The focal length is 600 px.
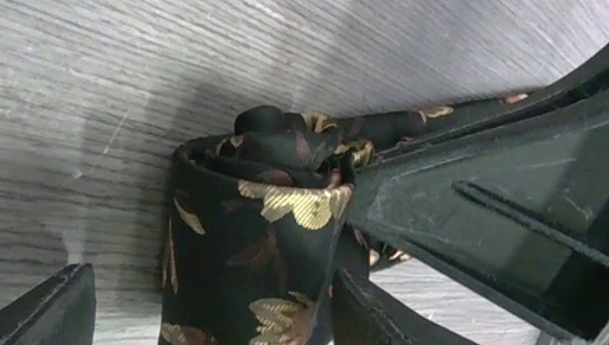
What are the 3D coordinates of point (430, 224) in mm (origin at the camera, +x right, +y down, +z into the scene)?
(35, 15, 177)

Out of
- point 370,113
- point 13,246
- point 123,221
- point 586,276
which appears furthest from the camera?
point 370,113

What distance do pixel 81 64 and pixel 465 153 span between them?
0.10 metres

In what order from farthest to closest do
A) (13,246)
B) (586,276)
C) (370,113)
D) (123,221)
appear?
(370,113) > (586,276) > (123,221) > (13,246)

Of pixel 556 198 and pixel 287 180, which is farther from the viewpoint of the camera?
pixel 556 198

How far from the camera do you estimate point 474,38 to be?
274 millimetres

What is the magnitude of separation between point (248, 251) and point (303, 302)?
0.02 m

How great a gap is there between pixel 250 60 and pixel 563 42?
0.24 metres

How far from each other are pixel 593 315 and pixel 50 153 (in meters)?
0.14

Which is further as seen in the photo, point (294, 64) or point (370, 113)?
point (370, 113)

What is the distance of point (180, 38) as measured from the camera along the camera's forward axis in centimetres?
15.4

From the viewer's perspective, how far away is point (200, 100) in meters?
0.17

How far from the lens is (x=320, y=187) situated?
0.475 feet

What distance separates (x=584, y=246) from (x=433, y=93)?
0.11 metres

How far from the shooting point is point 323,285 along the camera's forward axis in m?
0.15

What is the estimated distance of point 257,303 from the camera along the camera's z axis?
13.7 cm

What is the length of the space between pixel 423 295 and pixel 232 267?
0.625 feet

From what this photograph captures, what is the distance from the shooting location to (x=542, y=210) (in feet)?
0.57

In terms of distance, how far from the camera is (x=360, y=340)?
0.12 metres

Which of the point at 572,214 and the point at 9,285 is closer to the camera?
the point at 9,285

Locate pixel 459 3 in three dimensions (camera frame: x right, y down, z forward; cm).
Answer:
(6.1, -6.7, 25.6)

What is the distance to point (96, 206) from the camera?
14.7cm

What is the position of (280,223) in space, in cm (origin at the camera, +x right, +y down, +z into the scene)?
(-0.6, 1.1, 13.4)
